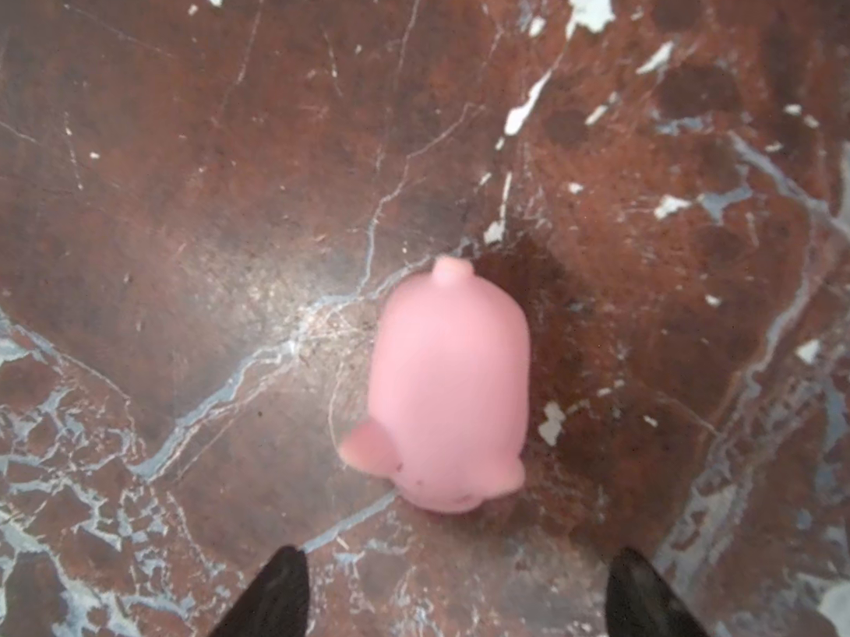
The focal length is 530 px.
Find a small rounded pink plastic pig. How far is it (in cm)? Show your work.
Location: (441, 437)
Edges: (418, 505), (489, 281)
Span in the image = √((489 − 418)² + (505 − 281)²) = 235 px
Physical span ≈ 4.2 cm
Depth = focal length × physical span / span in the image = 530 × 4.2 / 235 = 9.5 cm
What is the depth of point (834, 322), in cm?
10.2
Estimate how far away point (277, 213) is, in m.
0.123
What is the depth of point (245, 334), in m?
0.128
